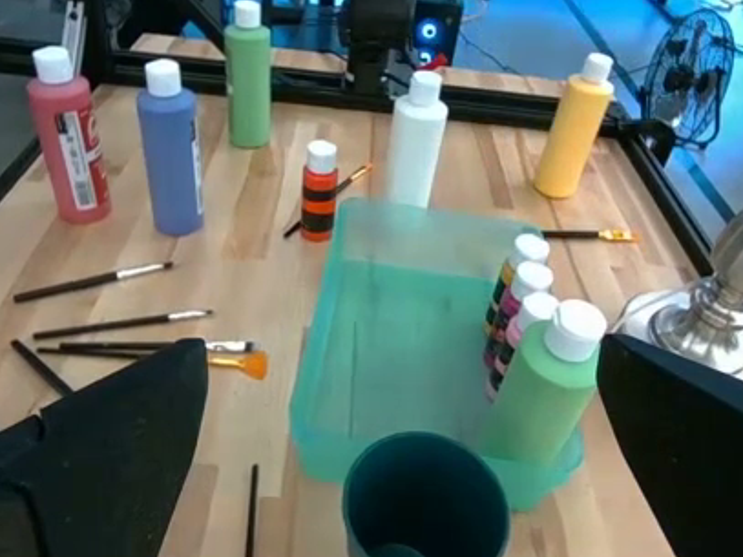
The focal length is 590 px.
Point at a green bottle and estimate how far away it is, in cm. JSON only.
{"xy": [245, 35], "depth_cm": 62.6}
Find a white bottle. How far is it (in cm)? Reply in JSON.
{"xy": [420, 108], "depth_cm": 53.5}
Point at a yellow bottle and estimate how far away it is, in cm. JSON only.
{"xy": [586, 97], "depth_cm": 62.3}
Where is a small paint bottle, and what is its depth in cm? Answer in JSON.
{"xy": [318, 199], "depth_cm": 56.3}
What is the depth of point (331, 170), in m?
0.55
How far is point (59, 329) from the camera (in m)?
0.47
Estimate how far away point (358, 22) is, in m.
0.73
